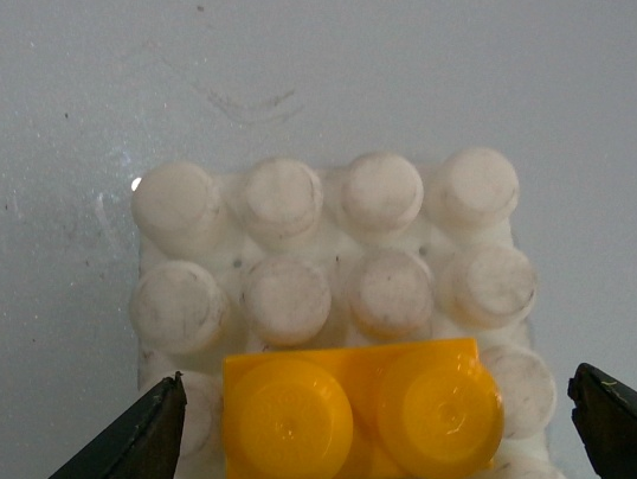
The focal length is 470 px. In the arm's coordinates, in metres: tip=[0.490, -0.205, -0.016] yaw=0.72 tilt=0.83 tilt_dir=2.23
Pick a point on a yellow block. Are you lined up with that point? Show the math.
Yellow block: pixel (360, 414)
Where the gripper would land if it went straight down: (361, 370)
Gap right in the image ≈ 0.000 m
Gap up in the image ≈ -0.009 m
Image right, in the arm's axes = (cos(yaw), sin(yaw)) = (cos(0.72), sin(0.72)) = (0.752, 0.659)
Image up, in the arm's axes = (-sin(yaw), cos(yaw)) = (-0.659, 0.752)
Move = gap right * image right + gap up * image up = 0.000 * (0.752, 0.659) + (-0.009) * (-0.659, 0.752) = (0.006, -0.007) m
Target = tip + move = (0.490, -0.205) + (0.006, -0.007) = (0.496, -0.212) m
Distance to move = sqrt(0.006^2 + (-0.007)^2) = 0.009 m
Lined up (within 0.02 m)? 0.009 < 0.02, so yes
